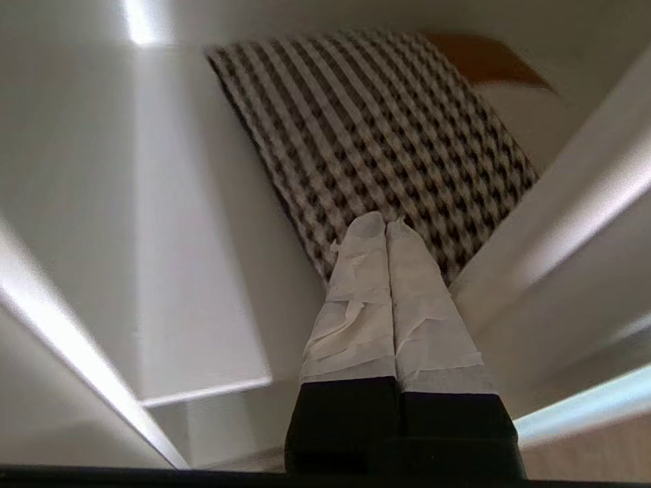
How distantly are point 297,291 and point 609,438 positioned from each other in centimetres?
98.1

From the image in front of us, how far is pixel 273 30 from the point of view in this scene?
66.3 centimetres

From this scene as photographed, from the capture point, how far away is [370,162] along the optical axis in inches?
17.78

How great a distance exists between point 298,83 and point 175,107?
0.171 metres

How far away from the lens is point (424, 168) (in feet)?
1.459

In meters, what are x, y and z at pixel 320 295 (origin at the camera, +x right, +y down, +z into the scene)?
(-0.005, 0.053, 0.459)

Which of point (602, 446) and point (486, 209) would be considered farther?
point (602, 446)

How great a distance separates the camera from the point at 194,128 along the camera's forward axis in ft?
1.883

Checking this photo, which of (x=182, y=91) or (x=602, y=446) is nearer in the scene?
(x=182, y=91)

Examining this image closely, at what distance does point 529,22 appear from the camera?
732mm

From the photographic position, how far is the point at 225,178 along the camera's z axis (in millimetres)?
535

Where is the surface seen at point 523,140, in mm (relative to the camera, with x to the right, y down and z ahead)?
(222, -116, 490)

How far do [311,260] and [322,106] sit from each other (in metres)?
0.176

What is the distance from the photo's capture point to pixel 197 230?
483 mm

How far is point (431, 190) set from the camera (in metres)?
0.431

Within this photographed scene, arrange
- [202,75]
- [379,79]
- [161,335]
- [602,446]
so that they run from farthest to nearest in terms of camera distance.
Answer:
[602,446] → [202,75] → [379,79] → [161,335]

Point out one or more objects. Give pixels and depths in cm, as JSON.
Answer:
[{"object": "houndstooth cushion", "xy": [378, 129], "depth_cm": 46.8}]

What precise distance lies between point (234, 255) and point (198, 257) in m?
0.037
